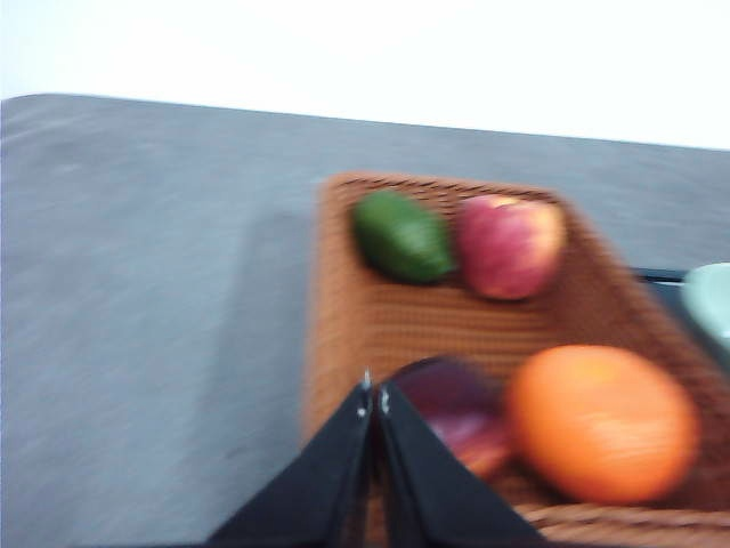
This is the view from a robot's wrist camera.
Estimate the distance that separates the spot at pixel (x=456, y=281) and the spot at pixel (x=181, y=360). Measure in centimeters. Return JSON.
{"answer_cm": 19.6}
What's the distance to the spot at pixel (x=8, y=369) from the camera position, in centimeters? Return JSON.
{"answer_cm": 29.0}
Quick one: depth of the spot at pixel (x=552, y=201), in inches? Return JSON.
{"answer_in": 16.2}
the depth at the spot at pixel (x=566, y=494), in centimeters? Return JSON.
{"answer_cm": 22.8}
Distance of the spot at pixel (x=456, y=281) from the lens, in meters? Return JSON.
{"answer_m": 0.384}
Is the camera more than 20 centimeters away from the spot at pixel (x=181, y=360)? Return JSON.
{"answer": true}
